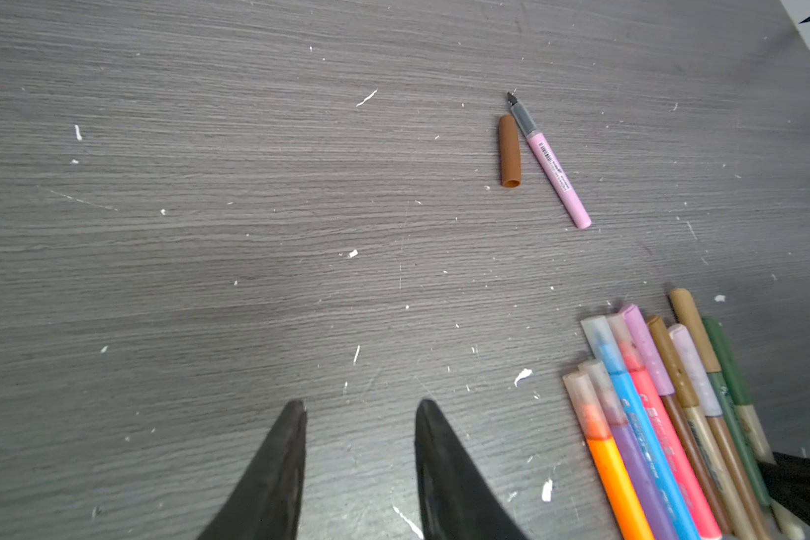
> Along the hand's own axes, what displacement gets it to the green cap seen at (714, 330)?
Right by 28.2 cm / down by 9.4 cm / forward by 13.6 cm
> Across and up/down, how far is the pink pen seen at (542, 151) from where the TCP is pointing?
Right by 15.6 cm / up by 2.0 cm
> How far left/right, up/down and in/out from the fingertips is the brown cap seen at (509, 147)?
Right by 12.3 cm / up by 2.6 cm / forward by 20.1 cm
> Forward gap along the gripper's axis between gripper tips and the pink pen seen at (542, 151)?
Approx. 21.3 cm
